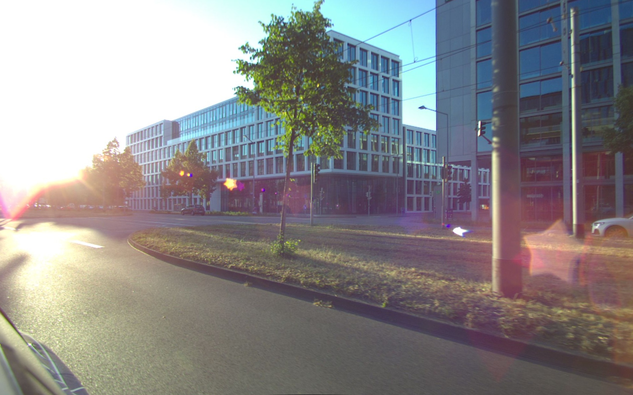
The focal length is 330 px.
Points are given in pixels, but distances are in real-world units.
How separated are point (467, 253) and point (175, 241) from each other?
834 centimetres

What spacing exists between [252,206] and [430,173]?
44009mm

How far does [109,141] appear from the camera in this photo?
46688 millimetres

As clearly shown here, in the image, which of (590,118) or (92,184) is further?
(92,184)

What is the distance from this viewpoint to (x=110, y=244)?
11.6 metres

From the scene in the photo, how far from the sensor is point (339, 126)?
6902 mm

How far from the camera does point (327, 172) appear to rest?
168 ft

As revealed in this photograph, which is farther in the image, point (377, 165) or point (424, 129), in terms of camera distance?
point (424, 129)

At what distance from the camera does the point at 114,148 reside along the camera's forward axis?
45.9 metres

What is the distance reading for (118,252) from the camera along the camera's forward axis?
9.73m

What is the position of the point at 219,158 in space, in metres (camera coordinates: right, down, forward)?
(-20.29, -8.12, 72.15)

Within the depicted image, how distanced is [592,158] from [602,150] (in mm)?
993

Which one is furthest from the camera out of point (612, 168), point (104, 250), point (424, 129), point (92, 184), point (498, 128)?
point (424, 129)

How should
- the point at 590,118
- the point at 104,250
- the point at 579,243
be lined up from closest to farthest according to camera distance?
the point at 104,250 < the point at 579,243 < the point at 590,118

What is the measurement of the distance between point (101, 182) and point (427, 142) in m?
61.6

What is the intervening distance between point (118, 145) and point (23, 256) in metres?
43.4

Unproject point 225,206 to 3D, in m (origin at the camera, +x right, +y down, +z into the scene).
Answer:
(-19.94, 2.31, 76.43)

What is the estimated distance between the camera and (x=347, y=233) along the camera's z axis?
14.2 metres

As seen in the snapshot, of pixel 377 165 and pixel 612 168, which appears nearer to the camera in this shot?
pixel 612 168

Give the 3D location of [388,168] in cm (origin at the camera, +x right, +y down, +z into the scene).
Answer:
(1352, -486, 5817)

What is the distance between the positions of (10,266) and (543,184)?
133 ft

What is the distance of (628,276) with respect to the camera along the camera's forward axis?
19.8ft

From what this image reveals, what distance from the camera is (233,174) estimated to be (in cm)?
6855
